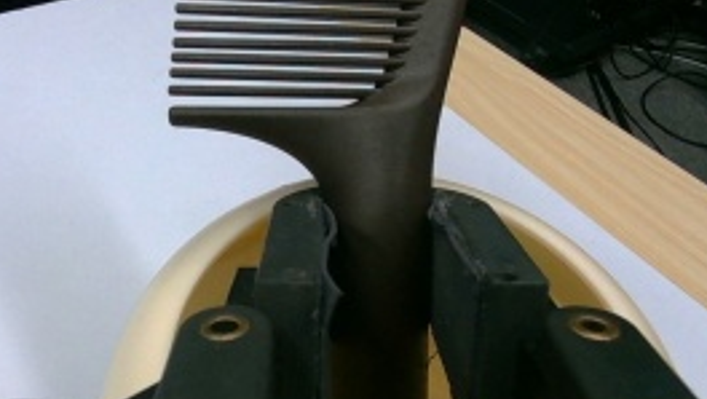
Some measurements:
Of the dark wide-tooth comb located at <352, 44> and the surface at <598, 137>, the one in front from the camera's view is the dark wide-tooth comb located at <352, 44>.
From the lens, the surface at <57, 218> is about 9.3 inches away.
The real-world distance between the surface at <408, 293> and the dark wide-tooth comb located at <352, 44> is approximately 1.5 inches.
